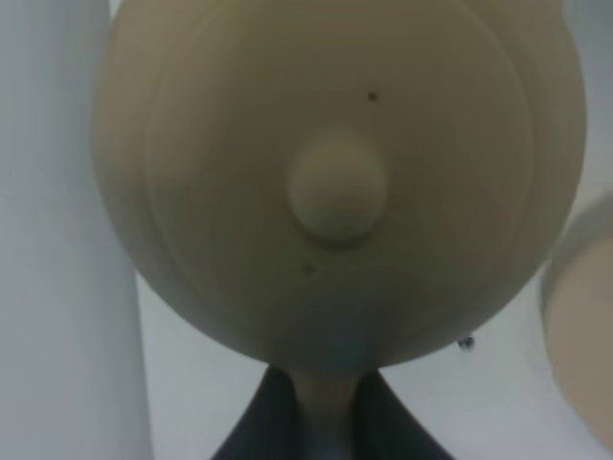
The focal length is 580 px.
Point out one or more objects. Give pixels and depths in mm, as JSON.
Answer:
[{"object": "brown teapot", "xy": [337, 196], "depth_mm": 85}]

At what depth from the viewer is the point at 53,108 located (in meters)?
0.272

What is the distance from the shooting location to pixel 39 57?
27.0cm

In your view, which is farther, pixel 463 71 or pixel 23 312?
pixel 23 312

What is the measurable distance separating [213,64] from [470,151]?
4.0 cm

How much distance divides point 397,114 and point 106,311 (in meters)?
0.251

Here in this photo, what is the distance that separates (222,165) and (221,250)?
14 mm

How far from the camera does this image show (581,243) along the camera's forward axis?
200 millimetres

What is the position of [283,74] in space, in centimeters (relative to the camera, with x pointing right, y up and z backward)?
(-0.4, 2.2, -8.1)

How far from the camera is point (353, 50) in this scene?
8.1 cm

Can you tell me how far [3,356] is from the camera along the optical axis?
1.005 feet

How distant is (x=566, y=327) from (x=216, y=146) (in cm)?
18.0

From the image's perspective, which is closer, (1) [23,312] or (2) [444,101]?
(2) [444,101]

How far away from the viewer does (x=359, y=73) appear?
0.081 metres

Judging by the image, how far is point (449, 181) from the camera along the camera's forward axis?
0.088 metres

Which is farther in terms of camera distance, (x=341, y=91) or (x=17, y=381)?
(x=17, y=381)

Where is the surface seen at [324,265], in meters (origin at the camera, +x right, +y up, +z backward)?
(0.002, -0.005, -0.091)

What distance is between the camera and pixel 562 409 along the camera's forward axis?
0.240 m
